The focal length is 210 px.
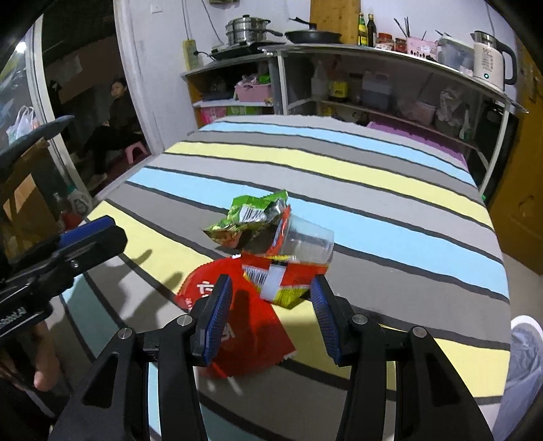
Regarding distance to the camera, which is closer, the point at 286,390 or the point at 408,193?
the point at 286,390

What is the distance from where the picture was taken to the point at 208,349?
0.066 metres

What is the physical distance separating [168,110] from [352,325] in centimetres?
148.3

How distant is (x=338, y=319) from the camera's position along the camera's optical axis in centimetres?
7.6

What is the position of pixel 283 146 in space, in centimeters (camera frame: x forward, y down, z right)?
(31.2, -12.9, 2.2)

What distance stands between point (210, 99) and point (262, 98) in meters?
0.493

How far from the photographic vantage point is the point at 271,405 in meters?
0.093

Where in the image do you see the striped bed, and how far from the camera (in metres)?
(390, 217), 0.187 metres

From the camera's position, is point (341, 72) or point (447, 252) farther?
point (341, 72)

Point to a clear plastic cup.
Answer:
(311, 243)

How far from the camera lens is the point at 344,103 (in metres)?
0.942

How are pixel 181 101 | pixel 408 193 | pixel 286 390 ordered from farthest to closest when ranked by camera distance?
pixel 181 101 > pixel 408 193 > pixel 286 390

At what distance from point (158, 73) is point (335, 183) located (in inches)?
53.48

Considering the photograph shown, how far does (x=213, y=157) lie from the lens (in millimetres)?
314

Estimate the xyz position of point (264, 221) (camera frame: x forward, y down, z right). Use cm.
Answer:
(14.8, -0.5, -0.4)

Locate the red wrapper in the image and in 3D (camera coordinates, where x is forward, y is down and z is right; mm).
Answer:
[251,325], at (126, 64, -12)

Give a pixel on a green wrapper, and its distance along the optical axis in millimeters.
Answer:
[249, 217], 149 millimeters

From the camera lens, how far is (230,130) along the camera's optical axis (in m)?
0.394

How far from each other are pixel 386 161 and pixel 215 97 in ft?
4.168

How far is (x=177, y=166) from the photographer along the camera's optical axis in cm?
31.5

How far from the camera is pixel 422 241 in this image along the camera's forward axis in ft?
0.528
